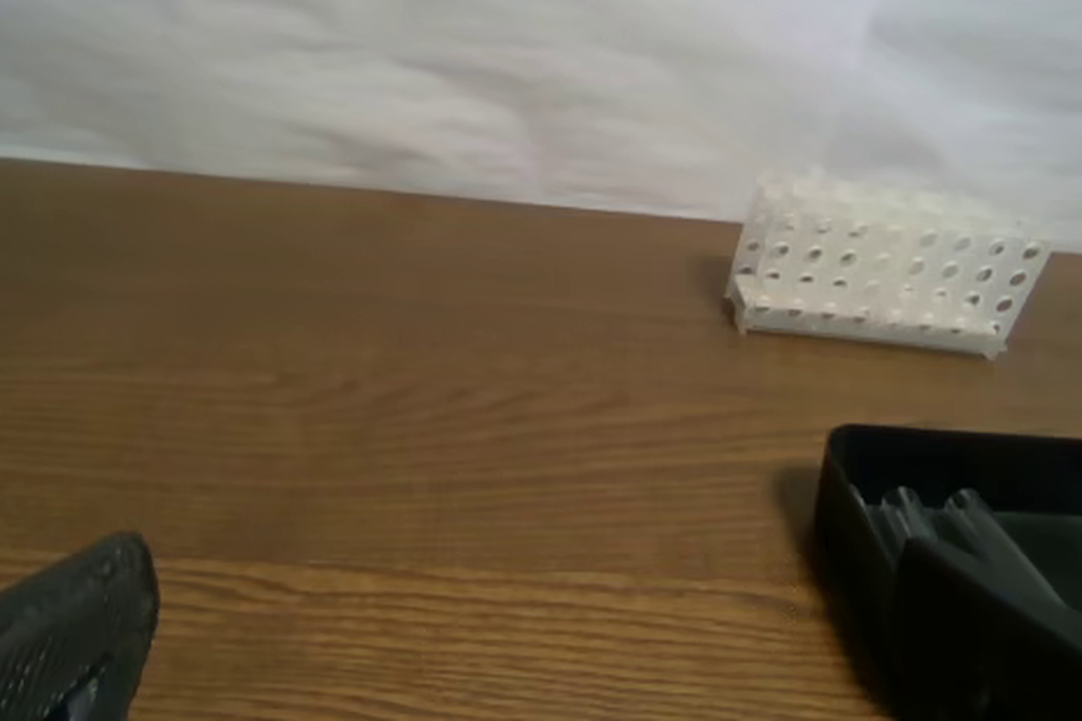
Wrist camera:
longest dimension the rack near (883, 266)
Report lengths in centimeters.
19.1 cm
is the rack near (883, 266) thinner than 4 cm across
Write 1 for yes and 0 for no.
0
camera to the rack near (883, 266) distance pls
Report lengths in centimeters.
46.7 cm
